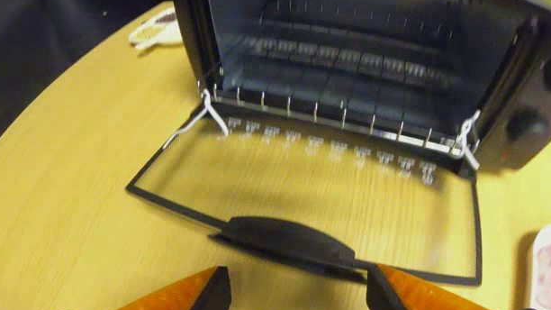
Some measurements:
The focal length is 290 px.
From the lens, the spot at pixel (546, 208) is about 0.203 metres away.
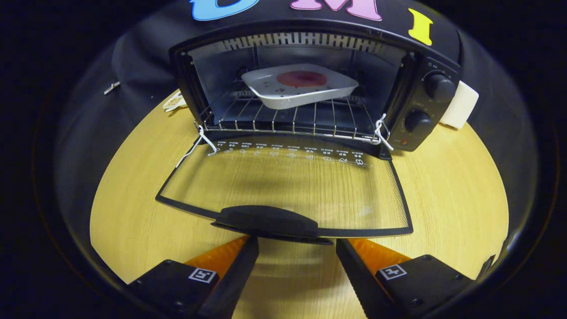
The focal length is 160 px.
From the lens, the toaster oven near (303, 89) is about 0.203 metres away.
